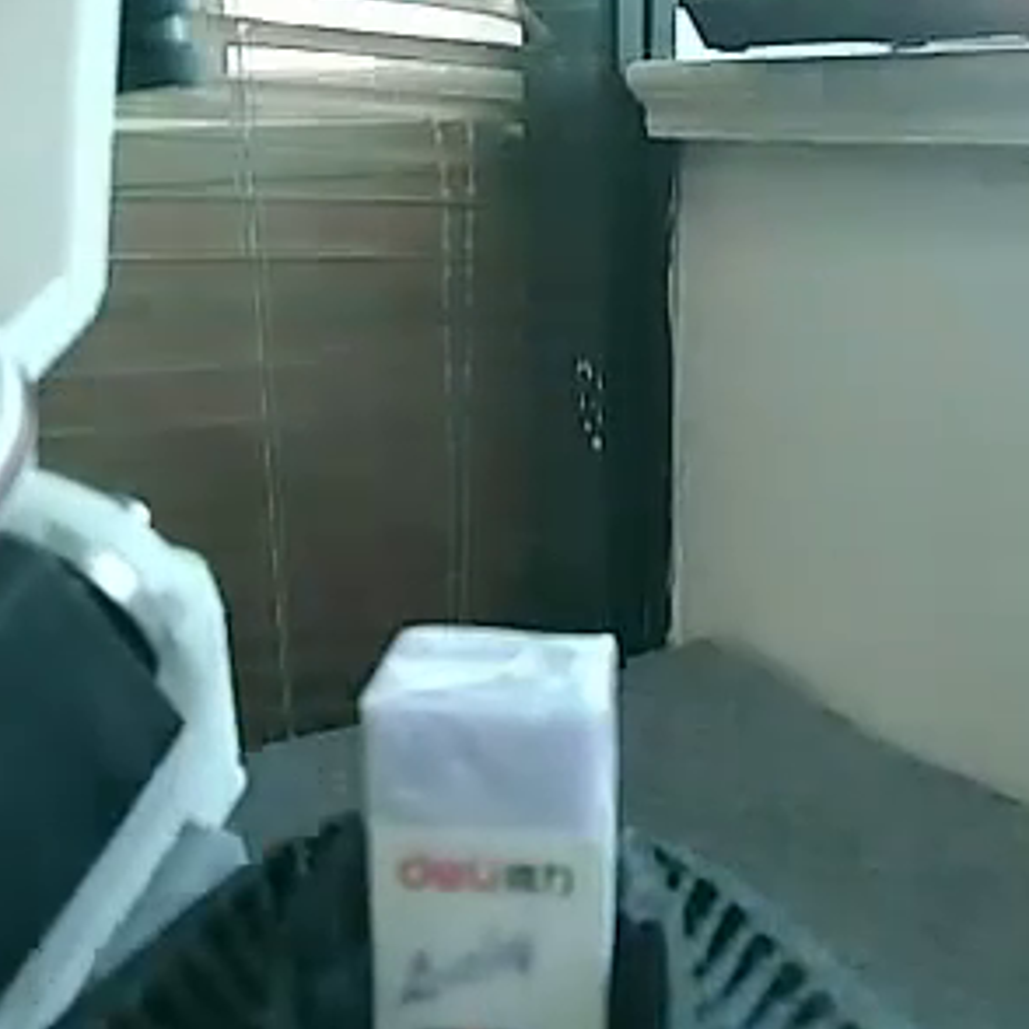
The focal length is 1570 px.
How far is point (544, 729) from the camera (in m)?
0.110
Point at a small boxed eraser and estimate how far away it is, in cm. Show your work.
Pixel: (491, 1016)
Opposite edges: (372, 1011), (610, 1011)
Apparent size = 610 - 372 = 238 px
True size ~ 1.7 cm
Depth = focal length * true size / apparent size = 1570 * 1.7 / 238 = 11.2 cm
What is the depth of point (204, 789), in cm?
12.6
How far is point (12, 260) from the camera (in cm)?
12.1
